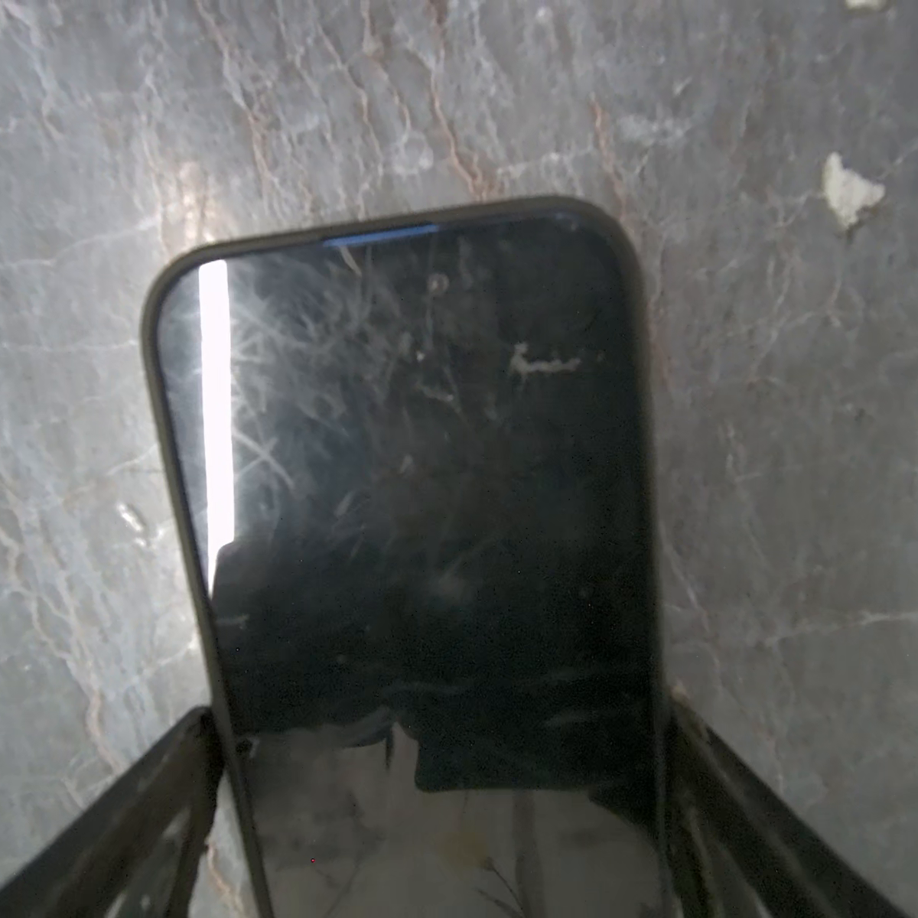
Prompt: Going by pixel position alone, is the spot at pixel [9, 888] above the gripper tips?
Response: No.

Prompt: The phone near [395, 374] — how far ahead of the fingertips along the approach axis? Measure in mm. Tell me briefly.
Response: 13 mm in the pointing direction.

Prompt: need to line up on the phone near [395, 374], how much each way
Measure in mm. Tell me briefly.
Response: 4 mm left and 60 mm up in the tool frame.

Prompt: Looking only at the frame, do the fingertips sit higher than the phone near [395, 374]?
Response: No.

